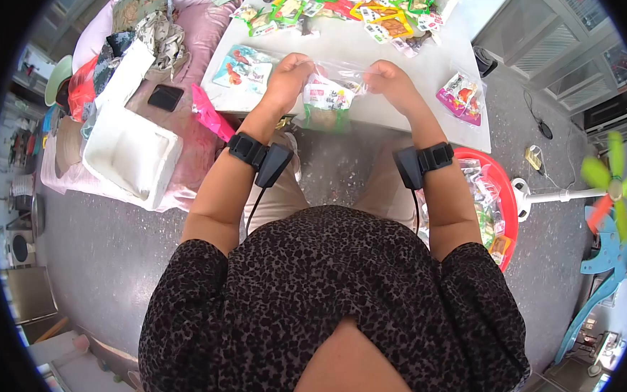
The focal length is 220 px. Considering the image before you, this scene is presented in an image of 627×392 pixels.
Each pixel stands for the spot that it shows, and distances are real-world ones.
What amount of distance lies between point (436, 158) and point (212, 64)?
590mm

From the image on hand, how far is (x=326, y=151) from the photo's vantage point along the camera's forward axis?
92.8 cm

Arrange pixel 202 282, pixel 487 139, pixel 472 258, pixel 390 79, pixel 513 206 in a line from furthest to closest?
pixel 513 206 → pixel 487 139 → pixel 390 79 → pixel 472 258 → pixel 202 282

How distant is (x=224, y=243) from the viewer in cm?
26.9

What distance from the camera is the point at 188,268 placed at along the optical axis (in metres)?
0.189

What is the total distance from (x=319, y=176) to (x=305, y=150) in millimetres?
131

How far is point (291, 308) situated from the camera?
6.34 inches

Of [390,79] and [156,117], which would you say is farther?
[156,117]

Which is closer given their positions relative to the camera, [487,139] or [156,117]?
[487,139]

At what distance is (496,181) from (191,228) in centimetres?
109.4

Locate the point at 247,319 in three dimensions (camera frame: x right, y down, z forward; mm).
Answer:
(-53, 96, 146)

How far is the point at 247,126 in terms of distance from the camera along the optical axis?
30.2 cm

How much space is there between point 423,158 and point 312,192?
644 mm

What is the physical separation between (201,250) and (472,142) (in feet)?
1.975

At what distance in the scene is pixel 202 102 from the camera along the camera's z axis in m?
0.473

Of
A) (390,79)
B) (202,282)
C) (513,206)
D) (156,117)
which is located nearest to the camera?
(202,282)

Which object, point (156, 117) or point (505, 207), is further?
point (505, 207)

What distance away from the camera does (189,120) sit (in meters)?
0.543

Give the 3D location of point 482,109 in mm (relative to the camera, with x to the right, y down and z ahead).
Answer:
(448, -236, 422)

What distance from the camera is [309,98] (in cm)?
34.7

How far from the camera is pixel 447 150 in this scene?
0.281 metres

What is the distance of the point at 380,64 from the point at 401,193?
0.956 feet

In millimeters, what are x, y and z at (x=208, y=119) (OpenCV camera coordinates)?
(-262, -188, 477)
